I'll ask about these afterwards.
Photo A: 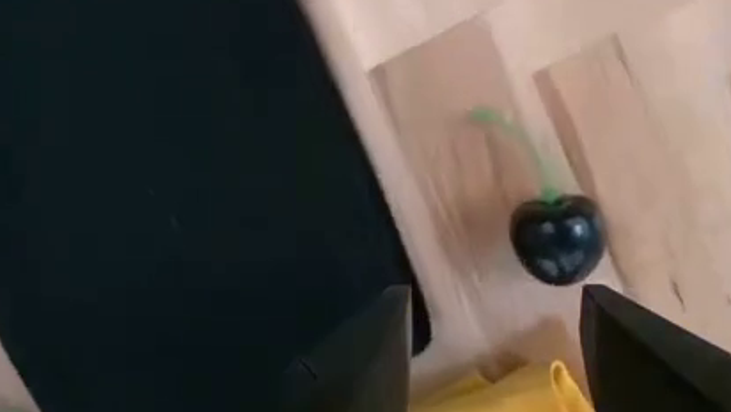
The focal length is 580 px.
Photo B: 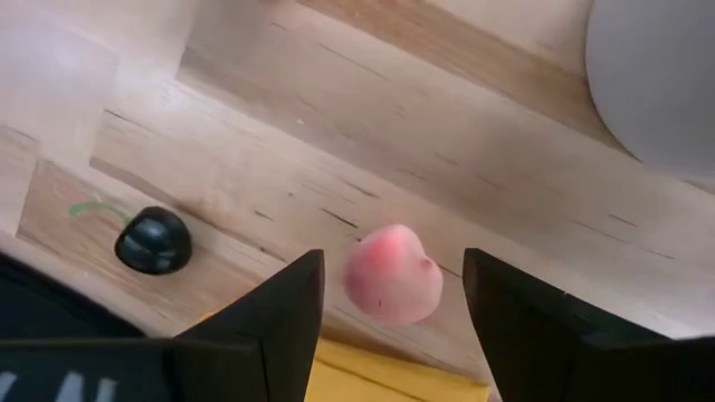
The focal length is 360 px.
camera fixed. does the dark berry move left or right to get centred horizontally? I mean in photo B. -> Right.
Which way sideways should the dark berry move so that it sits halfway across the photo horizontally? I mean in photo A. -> Left.
